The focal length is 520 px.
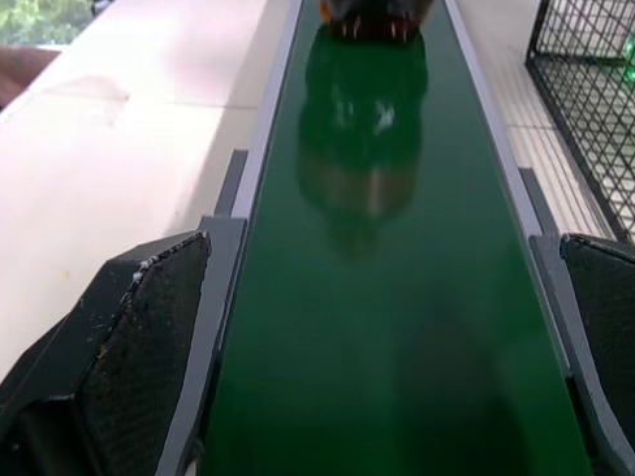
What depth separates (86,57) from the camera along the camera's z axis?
38.3cm

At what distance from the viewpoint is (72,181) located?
0.280 m

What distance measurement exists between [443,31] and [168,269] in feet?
0.760

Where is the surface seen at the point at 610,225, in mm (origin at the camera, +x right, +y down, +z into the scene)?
(150, -6, 254)

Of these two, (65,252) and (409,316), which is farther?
(65,252)

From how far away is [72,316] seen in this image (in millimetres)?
67

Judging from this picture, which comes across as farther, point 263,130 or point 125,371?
point 263,130

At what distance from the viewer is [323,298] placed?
135 mm

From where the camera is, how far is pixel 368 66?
0.743 feet

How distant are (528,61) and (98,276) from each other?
383mm

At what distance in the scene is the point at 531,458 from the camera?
0.105 m

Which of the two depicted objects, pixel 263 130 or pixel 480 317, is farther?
pixel 263 130

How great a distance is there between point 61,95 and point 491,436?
0.343m

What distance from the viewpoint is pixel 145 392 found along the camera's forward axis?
0.236ft

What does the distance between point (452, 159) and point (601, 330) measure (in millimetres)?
107

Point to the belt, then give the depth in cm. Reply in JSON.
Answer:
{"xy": [380, 327], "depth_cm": 12.9}

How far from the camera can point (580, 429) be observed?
0.354 ft

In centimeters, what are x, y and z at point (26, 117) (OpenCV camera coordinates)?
(-18.4, -7.6, 32.5)
